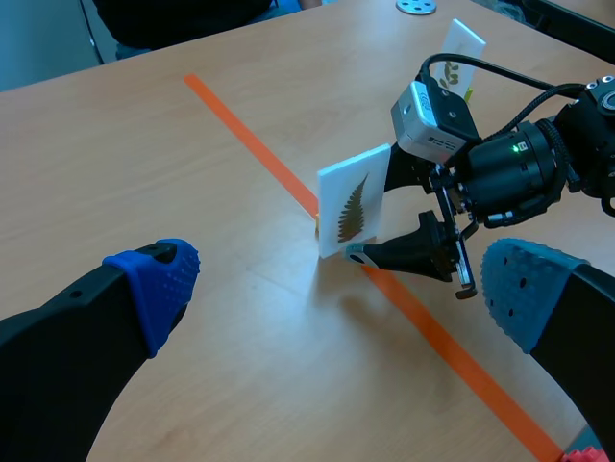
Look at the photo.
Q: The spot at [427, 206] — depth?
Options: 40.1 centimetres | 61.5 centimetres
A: 40.1 centimetres
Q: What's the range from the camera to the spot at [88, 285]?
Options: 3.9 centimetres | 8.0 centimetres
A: 8.0 centimetres
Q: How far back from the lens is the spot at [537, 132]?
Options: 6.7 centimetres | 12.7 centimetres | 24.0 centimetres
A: 24.0 centimetres
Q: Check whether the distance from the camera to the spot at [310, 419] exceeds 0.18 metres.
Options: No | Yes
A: Yes
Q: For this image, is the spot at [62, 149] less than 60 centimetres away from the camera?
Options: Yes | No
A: Yes
